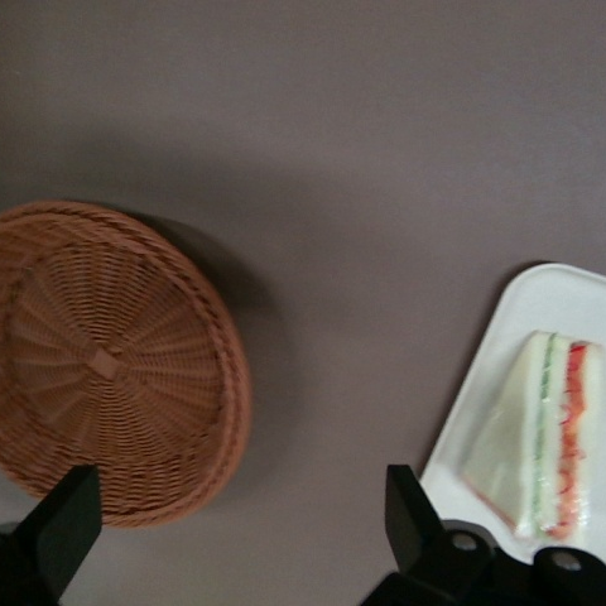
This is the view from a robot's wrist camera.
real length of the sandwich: 14.6cm.
